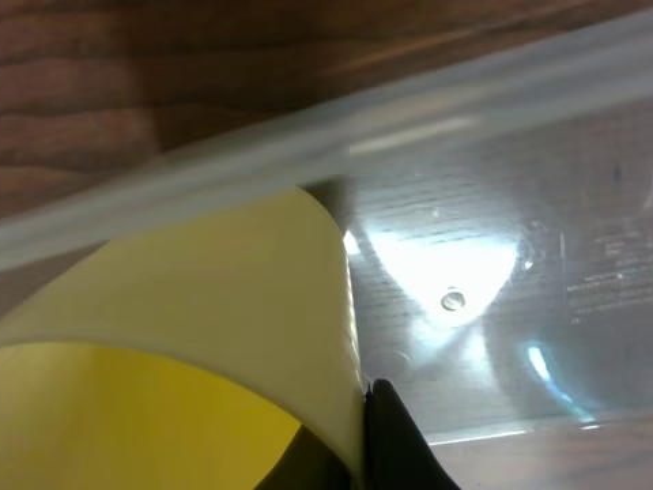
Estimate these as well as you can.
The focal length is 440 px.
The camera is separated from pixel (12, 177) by 0.162 m.
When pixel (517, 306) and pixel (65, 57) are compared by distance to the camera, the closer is pixel (65, 57).
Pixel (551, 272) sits 0.154 m from the camera.
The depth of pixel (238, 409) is 0.120 m.
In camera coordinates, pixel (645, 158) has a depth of 0.131 m.
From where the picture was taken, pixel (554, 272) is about 0.154 m away.
